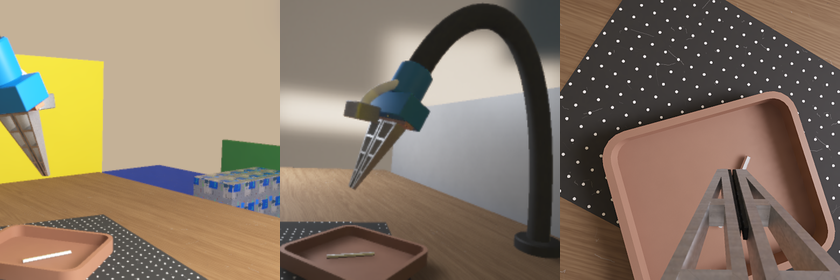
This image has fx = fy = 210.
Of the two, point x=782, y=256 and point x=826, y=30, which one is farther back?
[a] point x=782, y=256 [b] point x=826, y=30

b

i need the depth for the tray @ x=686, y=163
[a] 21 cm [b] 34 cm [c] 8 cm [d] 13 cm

a

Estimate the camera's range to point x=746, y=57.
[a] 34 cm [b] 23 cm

b

